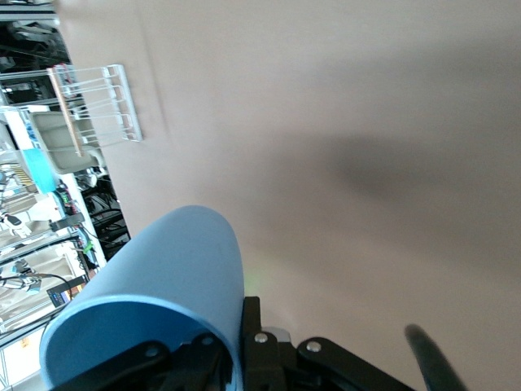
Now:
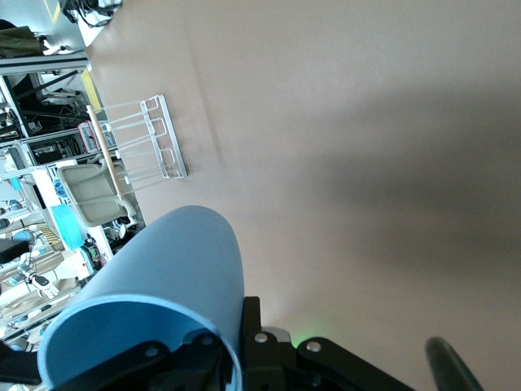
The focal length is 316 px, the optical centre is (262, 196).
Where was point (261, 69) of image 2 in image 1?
[194, 61]
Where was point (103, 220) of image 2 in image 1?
[75, 168]
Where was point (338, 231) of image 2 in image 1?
[245, 201]
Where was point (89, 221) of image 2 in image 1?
[61, 169]
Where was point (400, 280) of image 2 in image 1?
[282, 243]
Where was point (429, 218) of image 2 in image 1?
[297, 199]
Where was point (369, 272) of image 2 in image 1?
[264, 235]
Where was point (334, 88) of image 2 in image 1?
[241, 89]
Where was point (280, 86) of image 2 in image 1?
[207, 79]
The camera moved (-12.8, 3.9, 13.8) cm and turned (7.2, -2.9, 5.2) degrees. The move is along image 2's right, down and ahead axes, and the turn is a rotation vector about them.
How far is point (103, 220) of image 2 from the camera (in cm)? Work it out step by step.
Same point in image 1: (75, 168)
Lens distortion: small
Without the rotation = (75, 168) rotated by (-7.2, 2.9, -5.2) degrees = (96, 224)
Disparity in x = 96 - 103 = -7 px, too small to triangulate
Depth by eye ≈ 207.8 cm
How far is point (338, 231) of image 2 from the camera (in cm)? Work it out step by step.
Same point in image 1: (245, 201)
Lens distortion: small
Without the rotation = (245, 201) rotated by (-7.2, 2.9, -5.2) degrees = (263, 242)
Disparity in x = 263 - 338 = -75 px
Pixels from centre = 263 - 262 = 1 px
Depth = (focal length * move right - pixels from centre * move ahead) / disparity = (316 * (-12.8) - 1 * 13.8) / (-75) = (-4044.8 - 13.8) / (-75) = -4058.6 / (-75) = 54.1 cm
